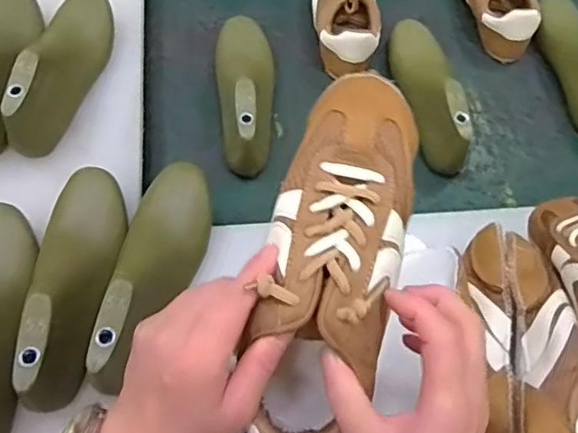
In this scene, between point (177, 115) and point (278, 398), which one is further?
point (177, 115)

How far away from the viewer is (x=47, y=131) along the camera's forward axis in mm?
581

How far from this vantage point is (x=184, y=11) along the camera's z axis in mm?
763

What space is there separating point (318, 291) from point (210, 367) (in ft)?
0.22

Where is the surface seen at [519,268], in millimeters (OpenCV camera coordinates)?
(201, 44, 490)

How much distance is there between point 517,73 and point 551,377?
481 mm

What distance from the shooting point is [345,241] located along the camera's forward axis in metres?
0.30

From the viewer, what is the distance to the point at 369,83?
1.072ft

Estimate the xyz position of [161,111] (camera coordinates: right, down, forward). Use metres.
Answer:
(-0.164, -0.136, 0.690)

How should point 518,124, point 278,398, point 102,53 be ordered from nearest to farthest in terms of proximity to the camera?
point 278,398 → point 102,53 → point 518,124

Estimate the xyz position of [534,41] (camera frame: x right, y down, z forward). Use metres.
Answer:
(0.340, -0.245, 0.757)

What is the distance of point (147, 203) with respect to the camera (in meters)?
0.55

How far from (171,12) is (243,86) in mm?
237

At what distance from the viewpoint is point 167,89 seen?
705 millimetres

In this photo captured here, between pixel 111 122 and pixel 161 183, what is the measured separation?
0.12 metres

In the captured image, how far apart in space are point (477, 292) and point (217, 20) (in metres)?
0.52

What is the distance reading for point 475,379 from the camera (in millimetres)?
290

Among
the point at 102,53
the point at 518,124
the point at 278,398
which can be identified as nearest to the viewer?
the point at 278,398

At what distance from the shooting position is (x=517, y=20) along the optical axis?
71.8cm

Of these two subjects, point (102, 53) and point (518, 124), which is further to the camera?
point (518, 124)

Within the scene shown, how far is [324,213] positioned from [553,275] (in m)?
0.27

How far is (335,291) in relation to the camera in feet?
0.95
